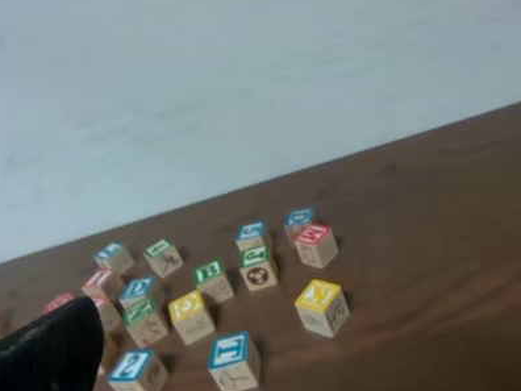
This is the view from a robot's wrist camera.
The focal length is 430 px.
Q: Is the blue-lettered cube at pixel (137,377) positioned less than 20 inches from the arm's fingertips? Yes or no?
A: yes
